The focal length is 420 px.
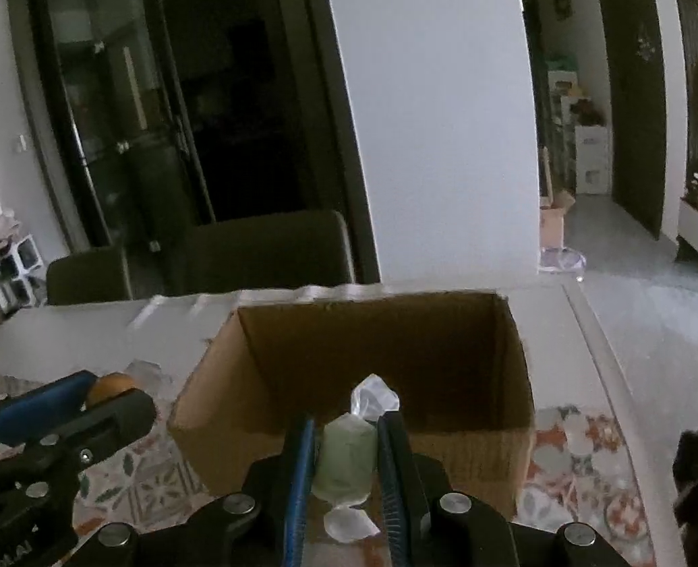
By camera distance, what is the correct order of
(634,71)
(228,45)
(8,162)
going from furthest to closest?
1. (634,71)
2. (8,162)
3. (228,45)

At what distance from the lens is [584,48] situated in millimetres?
2821

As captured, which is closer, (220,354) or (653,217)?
(220,354)

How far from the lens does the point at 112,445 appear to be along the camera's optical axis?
0.12 meters

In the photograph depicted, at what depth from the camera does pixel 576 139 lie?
284.5 centimetres

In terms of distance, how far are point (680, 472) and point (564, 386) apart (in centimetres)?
19.9

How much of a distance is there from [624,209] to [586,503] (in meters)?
3.21

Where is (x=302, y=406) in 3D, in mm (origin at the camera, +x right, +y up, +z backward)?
(-47, -124, -406)

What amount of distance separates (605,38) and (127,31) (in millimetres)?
3219

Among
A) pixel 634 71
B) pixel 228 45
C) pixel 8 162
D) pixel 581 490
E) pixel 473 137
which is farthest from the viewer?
pixel 634 71

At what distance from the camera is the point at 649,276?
182.7cm

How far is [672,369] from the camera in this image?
1.25m

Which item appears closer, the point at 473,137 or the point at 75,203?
the point at 473,137

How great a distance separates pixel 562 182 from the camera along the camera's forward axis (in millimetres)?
3149

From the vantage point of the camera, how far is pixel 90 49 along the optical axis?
1.39 metres

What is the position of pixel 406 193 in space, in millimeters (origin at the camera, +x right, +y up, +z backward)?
(192, 305, -1369)

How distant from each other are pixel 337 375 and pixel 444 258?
1.15 meters

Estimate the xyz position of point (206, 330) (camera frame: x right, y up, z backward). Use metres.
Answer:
(-0.236, -0.075, -0.654)

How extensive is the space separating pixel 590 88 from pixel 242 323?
3812mm

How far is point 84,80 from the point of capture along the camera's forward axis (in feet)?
4.82

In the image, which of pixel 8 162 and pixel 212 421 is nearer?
pixel 212 421

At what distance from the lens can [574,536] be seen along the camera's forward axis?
5.8 cm

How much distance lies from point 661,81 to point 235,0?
2.35m
